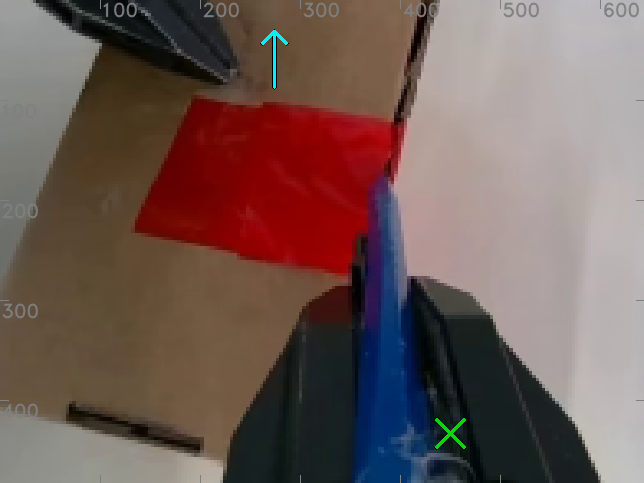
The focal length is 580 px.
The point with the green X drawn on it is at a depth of 6.1 cm.
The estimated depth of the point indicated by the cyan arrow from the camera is 17.4 cm.
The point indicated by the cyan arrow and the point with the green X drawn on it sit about 14.3 cm from each other.
